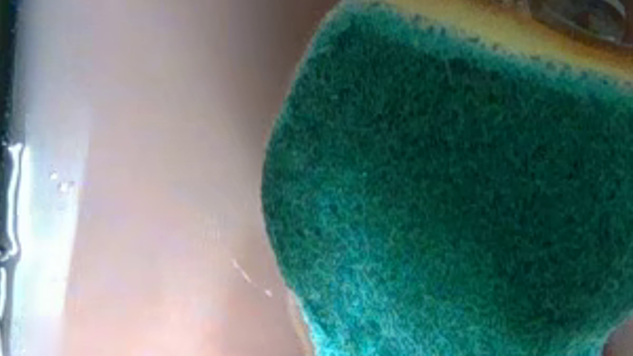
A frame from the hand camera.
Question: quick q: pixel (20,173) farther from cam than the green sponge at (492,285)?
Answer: yep

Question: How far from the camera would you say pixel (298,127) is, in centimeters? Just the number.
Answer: 9.7

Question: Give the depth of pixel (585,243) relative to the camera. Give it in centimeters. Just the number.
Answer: 9.1

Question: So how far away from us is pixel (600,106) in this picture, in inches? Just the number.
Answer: 3.3

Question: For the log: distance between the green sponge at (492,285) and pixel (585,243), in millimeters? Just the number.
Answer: 15

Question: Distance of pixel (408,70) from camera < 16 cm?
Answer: yep

